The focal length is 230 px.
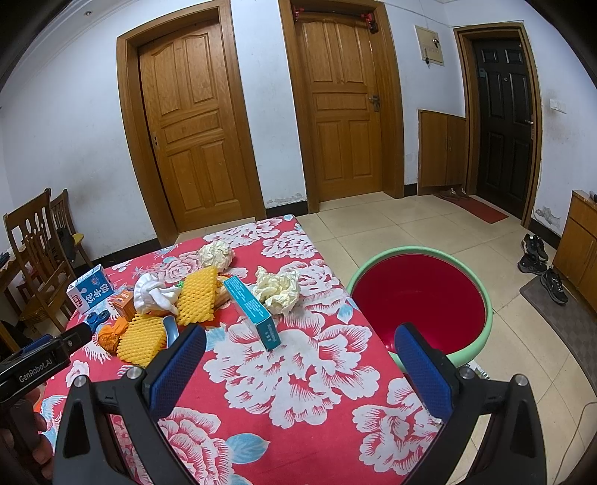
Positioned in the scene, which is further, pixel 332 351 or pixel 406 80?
pixel 406 80

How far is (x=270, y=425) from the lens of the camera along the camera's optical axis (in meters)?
0.164

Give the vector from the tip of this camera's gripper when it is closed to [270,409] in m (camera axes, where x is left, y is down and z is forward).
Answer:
(0.028, 0.102, 0.049)

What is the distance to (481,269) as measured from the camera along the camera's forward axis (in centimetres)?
103.4

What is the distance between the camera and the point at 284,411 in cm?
17.5

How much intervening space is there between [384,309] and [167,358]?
0.448 m

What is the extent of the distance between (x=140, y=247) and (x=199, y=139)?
3.590 feet

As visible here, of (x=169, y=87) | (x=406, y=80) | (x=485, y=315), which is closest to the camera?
(x=485, y=315)

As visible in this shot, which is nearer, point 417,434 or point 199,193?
point 417,434

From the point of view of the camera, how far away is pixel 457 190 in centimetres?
201.8

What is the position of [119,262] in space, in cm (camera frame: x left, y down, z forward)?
(175.6, 2.9, 173.0)

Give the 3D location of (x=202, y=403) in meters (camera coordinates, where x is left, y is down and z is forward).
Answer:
(0.099, 0.147, 0.185)

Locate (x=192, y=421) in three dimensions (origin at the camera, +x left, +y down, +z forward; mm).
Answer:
(105, 160, 166)

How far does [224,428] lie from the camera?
16.2cm

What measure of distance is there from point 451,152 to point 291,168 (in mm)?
1711

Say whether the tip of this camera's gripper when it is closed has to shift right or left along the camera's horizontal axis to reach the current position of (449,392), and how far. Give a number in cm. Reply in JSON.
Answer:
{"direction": "right", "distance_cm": 4.9}

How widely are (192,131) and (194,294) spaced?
73.05 inches

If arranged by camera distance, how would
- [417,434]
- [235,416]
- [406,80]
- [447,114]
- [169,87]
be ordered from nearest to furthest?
[417,434], [235,416], [169,87], [406,80], [447,114]

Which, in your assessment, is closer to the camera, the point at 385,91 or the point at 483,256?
the point at 483,256

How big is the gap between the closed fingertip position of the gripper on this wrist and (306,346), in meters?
0.122

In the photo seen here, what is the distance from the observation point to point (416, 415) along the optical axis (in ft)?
0.480

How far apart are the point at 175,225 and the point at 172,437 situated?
7.132 ft

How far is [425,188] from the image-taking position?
2.026m

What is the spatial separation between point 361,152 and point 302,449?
225.8 centimetres

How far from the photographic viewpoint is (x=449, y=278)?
0.358 meters

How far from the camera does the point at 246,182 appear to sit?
1.830m

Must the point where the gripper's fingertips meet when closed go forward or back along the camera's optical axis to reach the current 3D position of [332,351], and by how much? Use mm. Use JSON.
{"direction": "forward", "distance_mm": 96}
